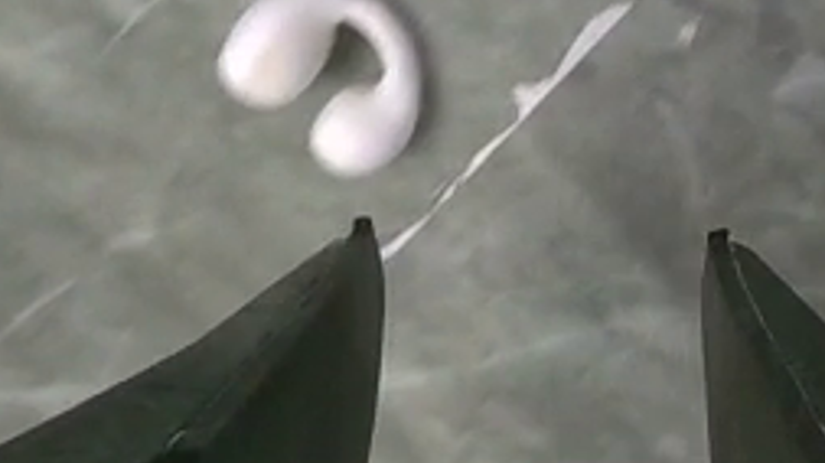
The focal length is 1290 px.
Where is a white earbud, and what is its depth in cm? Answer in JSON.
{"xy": [278, 47], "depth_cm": 17.1}
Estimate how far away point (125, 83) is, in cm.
19.6
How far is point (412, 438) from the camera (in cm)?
21.0
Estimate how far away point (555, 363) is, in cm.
19.3
